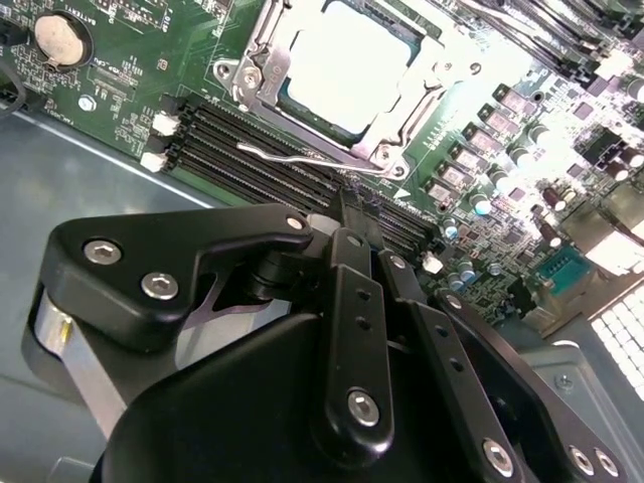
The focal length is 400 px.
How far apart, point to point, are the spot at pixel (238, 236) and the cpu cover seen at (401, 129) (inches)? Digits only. 5
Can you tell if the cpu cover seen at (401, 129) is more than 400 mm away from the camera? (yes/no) no
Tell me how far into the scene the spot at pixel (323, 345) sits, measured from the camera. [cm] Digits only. 8
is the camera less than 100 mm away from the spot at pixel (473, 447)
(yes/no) yes
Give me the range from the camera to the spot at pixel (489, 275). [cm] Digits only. 23
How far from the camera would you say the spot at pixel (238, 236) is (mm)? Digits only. 95
